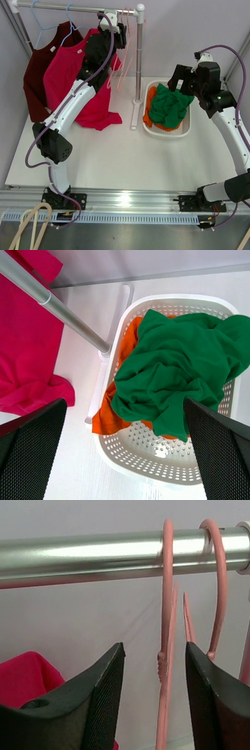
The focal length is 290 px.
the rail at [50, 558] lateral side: left
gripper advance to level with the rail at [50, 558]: 1.0 centimeters
